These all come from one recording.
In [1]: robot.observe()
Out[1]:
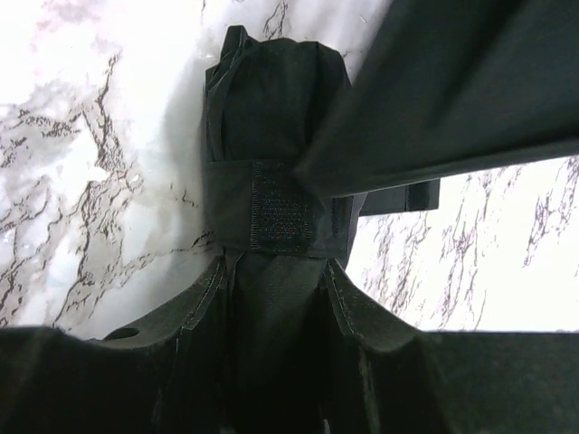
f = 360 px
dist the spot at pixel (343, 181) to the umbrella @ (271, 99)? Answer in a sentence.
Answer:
The spot at pixel (343, 181) and the umbrella @ (271, 99) are 1.3 inches apart.
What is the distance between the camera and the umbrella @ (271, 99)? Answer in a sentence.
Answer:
In this image, the depth of the umbrella @ (271, 99) is roughly 4.2 inches.
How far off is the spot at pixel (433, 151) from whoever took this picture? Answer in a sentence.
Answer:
The z-distance from the camera to the spot at pixel (433, 151) is 3.4 inches.
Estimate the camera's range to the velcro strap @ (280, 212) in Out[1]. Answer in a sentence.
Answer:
The distance from the camera to the velcro strap @ (280, 212) in Out[1] is 4.4 inches.
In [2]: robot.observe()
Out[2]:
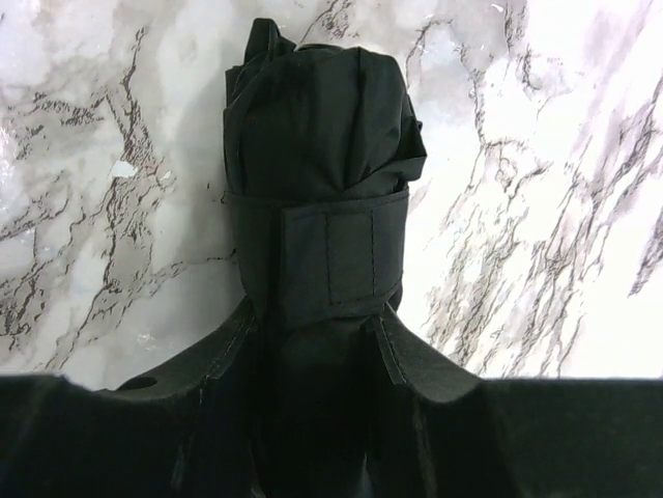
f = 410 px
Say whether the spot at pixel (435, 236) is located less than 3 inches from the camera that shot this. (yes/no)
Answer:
no
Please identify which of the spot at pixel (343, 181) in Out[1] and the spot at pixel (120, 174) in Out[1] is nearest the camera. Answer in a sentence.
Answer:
Out of the spot at pixel (343, 181) in Out[1] and the spot at pixel (120, 174) in Out[1], closest to the camera is the spot at pixel (343, 181) in Out[1].
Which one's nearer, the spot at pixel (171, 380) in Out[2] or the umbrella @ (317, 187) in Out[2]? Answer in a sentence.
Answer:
Comparing the spot at pixel (171, 380) in Out[2] with the umbrella @ (317, 187) in Out[2], the nearer to the camera is the spot at pixel (171, 380) in Out[2].
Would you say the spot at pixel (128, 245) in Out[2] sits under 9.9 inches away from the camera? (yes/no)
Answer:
yes
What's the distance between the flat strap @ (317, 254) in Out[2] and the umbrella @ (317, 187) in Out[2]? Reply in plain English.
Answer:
Straight-line distance, the flat strap @ (317, 254) in Out[2] to the umbrella @ (317, 187) in Out[2]: 0.7 inches.
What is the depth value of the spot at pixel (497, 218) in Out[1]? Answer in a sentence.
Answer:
The spot at pixel (497, 218) in Out[1] sits 10.3 inches from the camera.
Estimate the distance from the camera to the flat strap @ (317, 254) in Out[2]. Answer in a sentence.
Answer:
The distance from the camera to the flat strap @ (317, 254) in Out[2] is 4.2 inches.
